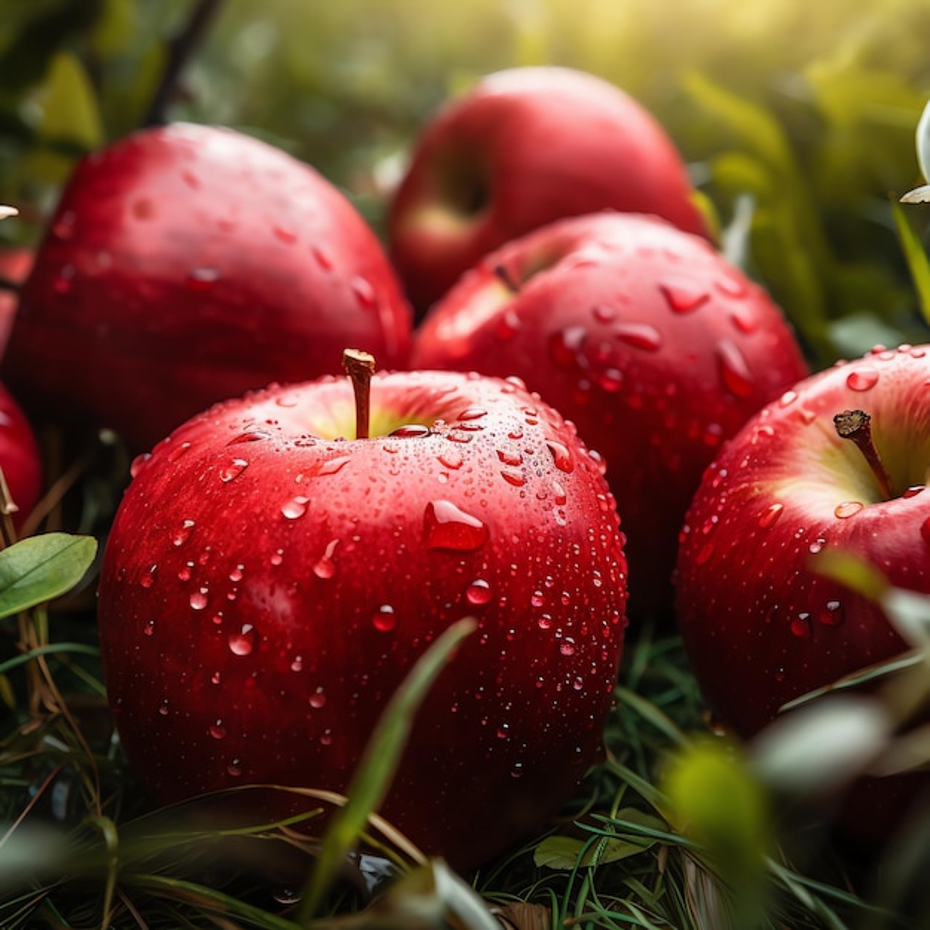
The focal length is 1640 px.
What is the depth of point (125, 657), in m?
0.264
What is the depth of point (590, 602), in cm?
26.5
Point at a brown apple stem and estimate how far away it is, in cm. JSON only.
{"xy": [863, 443], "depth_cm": 26.5}
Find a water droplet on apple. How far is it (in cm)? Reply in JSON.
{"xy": [452, 526], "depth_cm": 25.3}
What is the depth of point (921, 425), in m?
0.270
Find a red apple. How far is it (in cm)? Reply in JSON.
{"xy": [363, 592], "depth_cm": 24.9}
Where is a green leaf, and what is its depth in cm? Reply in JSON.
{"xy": [381, 764], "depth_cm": 19.3}
